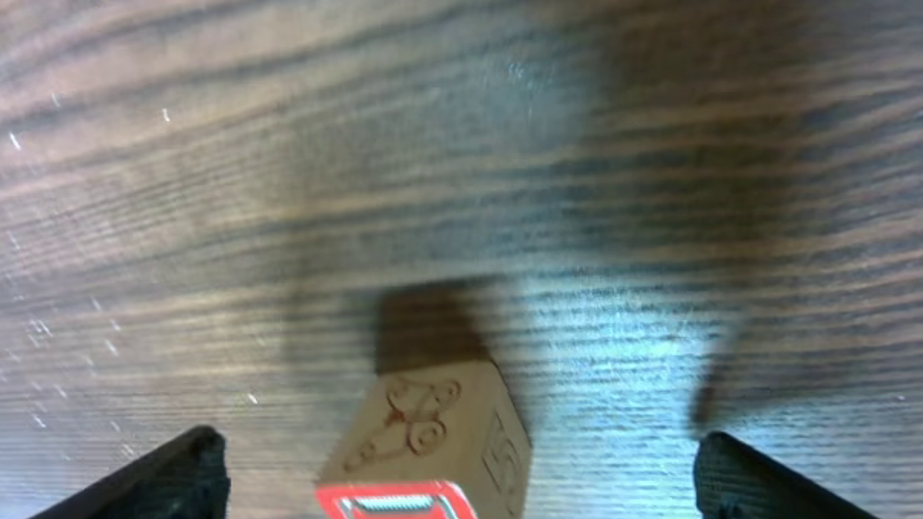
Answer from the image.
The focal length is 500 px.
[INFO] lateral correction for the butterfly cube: Left: 0.8 centimeters
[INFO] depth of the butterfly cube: 8.4 centimeters
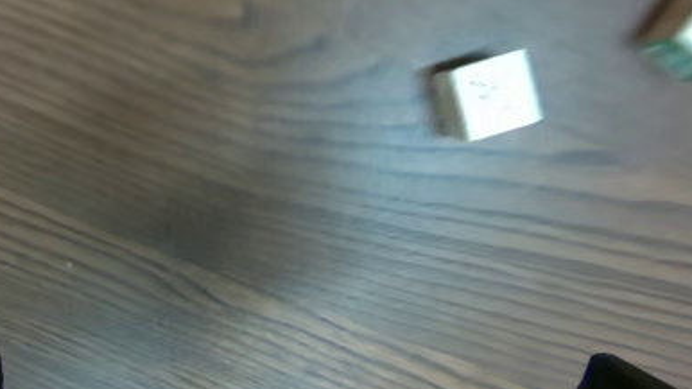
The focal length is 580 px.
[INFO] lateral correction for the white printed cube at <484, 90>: Right: 9.0 centimeters
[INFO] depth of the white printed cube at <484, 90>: 23.8 centimeters
